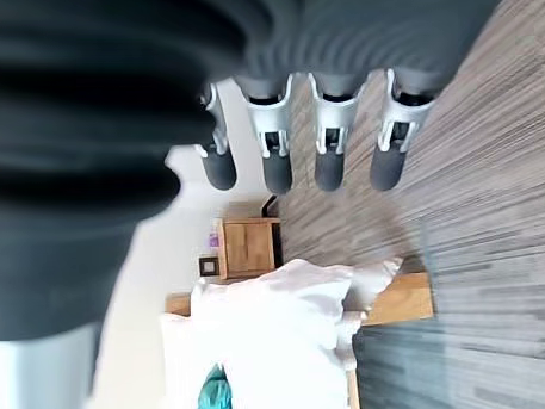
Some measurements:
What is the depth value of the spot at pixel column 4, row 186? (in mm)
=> The range from the camera to the spot at pixel column 4, row 186 is 66 millimeters.
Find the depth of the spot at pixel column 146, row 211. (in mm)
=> The z-distance from the camera to the spot at pixel column 146, row 211 is 82 millimeters.
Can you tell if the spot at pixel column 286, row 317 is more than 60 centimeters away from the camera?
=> Yes.
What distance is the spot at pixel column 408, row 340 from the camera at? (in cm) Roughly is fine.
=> Along the camera's viewing axis, the spot at pixel column 408, row 340 is 108 centimeters out.
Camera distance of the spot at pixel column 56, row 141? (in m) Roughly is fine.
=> Along the camera's viewing axis, the spot at pixel column 56, row 141 is 0.06 meters out.
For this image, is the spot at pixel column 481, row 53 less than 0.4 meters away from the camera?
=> No.
